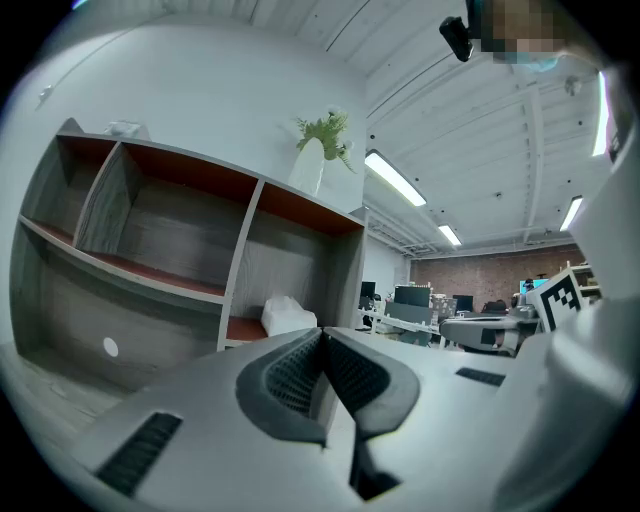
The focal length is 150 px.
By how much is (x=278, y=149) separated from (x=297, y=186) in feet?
0.693

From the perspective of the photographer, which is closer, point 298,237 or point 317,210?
point 317,210

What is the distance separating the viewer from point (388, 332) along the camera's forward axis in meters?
2.268

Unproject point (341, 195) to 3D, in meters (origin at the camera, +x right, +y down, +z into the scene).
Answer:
(0.071, -0.209, 0.493)

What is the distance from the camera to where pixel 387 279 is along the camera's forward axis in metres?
4.119

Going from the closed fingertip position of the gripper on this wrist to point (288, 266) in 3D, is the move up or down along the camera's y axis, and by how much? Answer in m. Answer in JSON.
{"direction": "up", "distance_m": 0.028}

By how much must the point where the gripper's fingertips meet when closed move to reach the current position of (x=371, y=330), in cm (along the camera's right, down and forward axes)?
(86.1, 121.8, 225.0)

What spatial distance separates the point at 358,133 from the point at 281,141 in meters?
0.429

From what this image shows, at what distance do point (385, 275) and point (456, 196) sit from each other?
8.882ft

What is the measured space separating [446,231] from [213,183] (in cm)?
354.2

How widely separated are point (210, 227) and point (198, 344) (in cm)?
26.3

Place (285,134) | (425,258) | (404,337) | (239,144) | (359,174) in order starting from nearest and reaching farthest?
(239,144) → (285,134) → (359,174) → (404,337) → (425,258)

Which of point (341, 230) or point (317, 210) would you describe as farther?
point (341, 230)

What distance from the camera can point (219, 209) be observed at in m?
0.301

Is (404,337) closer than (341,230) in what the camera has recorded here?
No

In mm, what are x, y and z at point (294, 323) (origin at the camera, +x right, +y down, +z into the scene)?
(-47, 121, 256)

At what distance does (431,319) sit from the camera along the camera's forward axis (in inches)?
65.90

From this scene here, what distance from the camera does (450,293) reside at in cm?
349.1

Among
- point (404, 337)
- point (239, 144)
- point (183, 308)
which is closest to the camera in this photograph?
point (183, 308)

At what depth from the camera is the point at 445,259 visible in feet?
12.575

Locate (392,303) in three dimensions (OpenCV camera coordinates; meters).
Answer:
(1.130, 0.743, 2.188)

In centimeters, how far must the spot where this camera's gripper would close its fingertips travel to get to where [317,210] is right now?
25.2

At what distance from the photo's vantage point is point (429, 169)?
5.412ft

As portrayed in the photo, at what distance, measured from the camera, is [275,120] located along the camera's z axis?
1.270 ft

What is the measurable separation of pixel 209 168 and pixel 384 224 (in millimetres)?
3714

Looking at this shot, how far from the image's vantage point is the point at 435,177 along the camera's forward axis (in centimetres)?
174.3

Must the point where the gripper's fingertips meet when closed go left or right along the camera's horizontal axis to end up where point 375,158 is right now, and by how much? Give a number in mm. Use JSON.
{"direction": "right", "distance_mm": 549}
